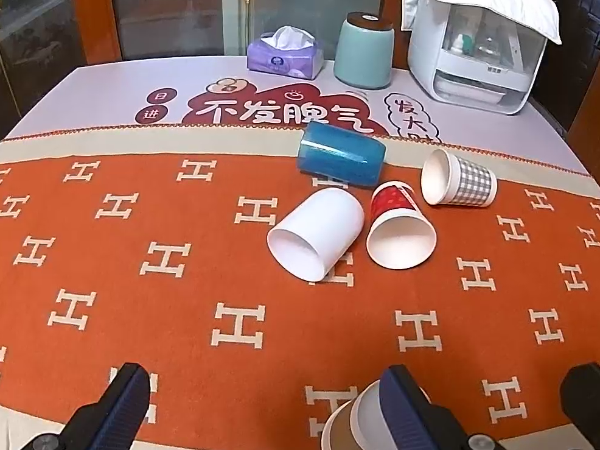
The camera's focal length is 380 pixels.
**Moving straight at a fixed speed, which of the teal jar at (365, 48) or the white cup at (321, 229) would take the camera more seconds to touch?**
The teal jar

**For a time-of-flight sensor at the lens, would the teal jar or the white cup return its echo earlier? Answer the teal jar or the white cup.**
The white cup

